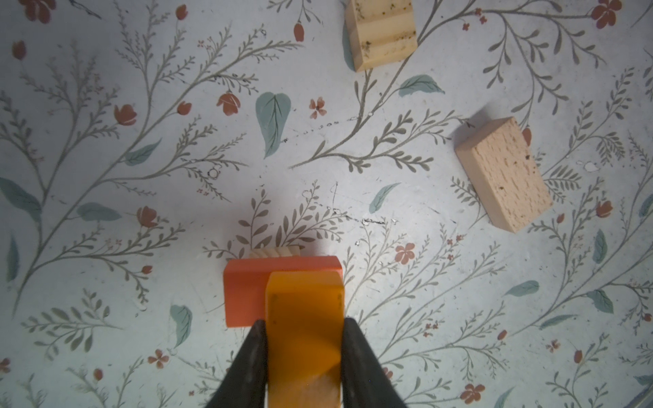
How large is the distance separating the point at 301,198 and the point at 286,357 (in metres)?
0.08

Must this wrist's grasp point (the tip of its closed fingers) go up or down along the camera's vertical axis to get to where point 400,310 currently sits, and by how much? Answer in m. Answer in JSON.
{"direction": "down", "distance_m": 0.019}

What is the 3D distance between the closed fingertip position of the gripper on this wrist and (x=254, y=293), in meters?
0.03

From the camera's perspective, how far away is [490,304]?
0.536ft

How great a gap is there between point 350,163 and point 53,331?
0.21m

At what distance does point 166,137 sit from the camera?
0.13m

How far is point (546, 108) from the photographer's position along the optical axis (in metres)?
0.14

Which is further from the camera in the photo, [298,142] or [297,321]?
[298,142]

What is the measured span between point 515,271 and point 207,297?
0.689 feet

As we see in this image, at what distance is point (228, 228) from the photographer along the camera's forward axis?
140mm

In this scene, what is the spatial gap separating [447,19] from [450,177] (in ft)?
0.28

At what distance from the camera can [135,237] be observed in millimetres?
136

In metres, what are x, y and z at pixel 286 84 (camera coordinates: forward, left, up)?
(0.129, 0.012, 0.062)

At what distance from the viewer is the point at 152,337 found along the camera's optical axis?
146 mm

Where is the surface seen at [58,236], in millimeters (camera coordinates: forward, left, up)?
(132, 144, -19)

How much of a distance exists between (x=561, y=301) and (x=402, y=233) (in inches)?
5.28

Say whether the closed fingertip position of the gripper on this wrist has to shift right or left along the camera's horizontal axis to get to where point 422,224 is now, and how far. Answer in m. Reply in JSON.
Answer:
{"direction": "right", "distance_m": 0.076}

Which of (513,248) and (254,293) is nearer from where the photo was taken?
(254,293)

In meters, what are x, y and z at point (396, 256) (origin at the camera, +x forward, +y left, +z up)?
(0.151, -0.058, -0.034)

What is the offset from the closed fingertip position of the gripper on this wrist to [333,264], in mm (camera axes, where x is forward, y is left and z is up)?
(25, -14, 20)

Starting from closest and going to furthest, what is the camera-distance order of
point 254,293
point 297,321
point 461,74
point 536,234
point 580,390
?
point 297,321 < point 254,293 < point 461,74 < point 536,234 < point 580,390

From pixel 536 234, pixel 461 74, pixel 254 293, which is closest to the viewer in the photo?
pixel 254 293

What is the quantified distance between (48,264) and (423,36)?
0.824 ft

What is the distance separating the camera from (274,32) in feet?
0.41

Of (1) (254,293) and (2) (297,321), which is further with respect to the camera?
(1) (254,293)

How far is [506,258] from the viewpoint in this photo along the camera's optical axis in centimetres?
15.9

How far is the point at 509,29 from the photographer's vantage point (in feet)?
0.44
